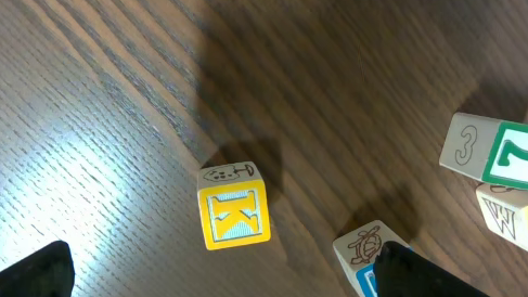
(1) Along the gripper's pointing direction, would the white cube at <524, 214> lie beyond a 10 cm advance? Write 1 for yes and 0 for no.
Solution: 0
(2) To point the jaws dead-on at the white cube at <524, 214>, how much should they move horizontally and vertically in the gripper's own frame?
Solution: 14.7 cm to the right / 3.5 cm down.
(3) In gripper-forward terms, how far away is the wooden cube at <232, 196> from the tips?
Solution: 5.7 cm.
